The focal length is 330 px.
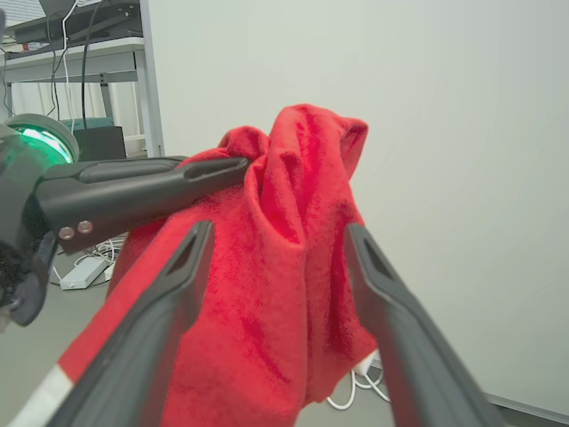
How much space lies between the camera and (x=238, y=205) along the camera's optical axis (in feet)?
0.418

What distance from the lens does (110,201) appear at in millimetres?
111

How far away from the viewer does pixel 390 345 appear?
0.072 metres

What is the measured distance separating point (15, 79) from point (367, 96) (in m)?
1.568

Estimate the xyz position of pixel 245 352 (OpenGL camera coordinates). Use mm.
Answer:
(-14, -48, -114)

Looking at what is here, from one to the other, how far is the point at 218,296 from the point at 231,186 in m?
0.043

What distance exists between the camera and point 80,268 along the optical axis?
1.204 meters

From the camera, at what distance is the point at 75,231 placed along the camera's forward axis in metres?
0.108

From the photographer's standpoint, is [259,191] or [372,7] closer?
[259,191]

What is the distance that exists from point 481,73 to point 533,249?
0.285 meters

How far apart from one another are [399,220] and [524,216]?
0.618ft

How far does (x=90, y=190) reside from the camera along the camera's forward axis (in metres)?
0.110

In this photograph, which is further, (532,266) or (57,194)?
(532,266)

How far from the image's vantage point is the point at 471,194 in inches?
20.92

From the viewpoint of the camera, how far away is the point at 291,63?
599 mm

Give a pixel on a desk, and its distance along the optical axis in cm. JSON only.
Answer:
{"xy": [69, 59], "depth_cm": 101.0}

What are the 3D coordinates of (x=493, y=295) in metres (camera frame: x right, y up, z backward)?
(0.358, -0.141, -0.562)

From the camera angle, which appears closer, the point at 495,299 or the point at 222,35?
the point at 495,299
